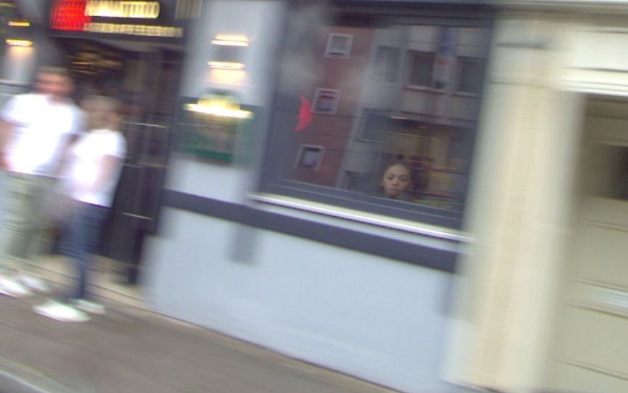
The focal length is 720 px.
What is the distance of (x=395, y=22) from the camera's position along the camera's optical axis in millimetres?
5211

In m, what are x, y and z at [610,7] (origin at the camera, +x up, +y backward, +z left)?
(1.10, -4.48, -1.76)

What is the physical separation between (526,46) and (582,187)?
1288mm

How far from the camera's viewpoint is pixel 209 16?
5.75 m

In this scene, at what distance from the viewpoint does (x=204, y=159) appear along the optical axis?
5711 mm

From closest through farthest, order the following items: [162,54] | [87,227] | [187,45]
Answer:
[87,227] < [187,45] < [162,54]

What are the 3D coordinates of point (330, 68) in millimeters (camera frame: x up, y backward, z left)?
(1922, -11148, -222)

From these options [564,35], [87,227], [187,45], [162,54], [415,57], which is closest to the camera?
[564,35]

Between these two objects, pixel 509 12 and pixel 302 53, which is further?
pixel 302 53

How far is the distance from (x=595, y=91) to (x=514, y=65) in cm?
51

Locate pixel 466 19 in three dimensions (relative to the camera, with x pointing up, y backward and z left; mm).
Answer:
(1170, -5020, -1029)

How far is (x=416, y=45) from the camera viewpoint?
8391 mm

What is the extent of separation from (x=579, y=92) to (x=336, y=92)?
22.0 ft

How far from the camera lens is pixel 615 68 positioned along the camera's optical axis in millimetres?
4592

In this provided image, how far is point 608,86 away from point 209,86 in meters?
2.91

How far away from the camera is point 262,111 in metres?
5.47

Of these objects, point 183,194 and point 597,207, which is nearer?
point 597,207

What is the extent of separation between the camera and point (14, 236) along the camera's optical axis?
18.8 ft

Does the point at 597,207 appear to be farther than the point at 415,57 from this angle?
No

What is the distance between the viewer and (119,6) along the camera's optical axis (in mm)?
6386

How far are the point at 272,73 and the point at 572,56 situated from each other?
6.91 feet

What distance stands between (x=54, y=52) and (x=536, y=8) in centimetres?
440

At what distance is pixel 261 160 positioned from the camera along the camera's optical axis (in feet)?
17.9
